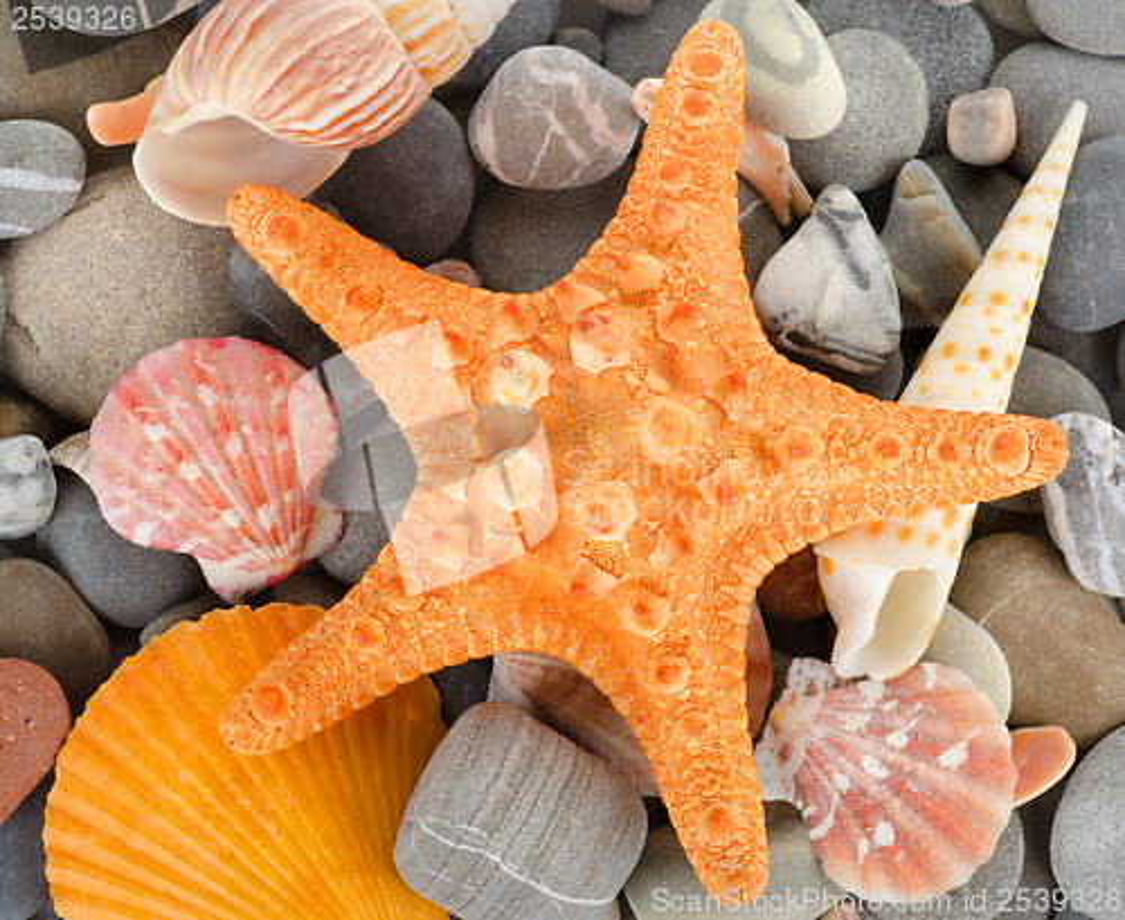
Operator: how wide would u say the smooth stone located at (518, 822) is
Robot: About 0.038 metres.
Operator: How wide is the white and pink scallop shell located at (219, 460), so I know how far to open the claw?
Robot: About 0.040 metres.
Operator: Compared to 0.25 metres, is the orange starfish wider? Yes or no?
Robot: No.
Operator: how wide would u say the round pebble located at (552, 120) is
Robot: About 0.029 metres.
Operator: What length does the seashell located at (952, 376) have?
Robot: About 0.101 metres.
Operator: Measure the width of the seashell located at (952, 376) from the image.
Robot: About 0.021 metres.
